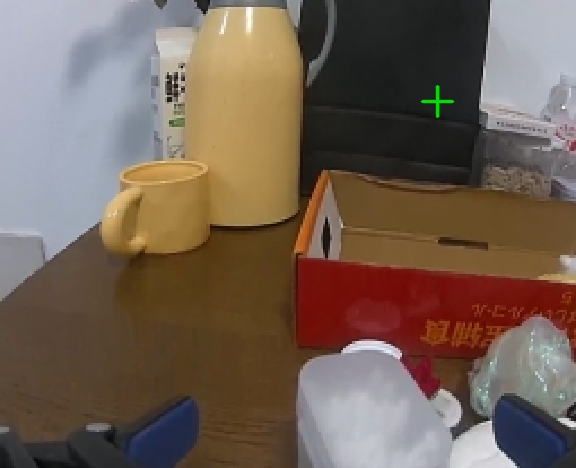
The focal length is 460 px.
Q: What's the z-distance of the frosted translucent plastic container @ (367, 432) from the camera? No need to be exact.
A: 141 mm
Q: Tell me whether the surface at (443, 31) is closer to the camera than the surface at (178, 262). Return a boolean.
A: False
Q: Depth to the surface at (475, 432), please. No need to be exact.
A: 200 mm
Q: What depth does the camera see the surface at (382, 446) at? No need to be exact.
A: 136 mm
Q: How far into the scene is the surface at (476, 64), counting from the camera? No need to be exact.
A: 544 mm
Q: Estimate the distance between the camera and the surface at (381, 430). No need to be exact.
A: 142 mm
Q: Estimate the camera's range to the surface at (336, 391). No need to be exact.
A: 158 mm
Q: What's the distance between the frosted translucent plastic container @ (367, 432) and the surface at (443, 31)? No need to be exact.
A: 550 mm
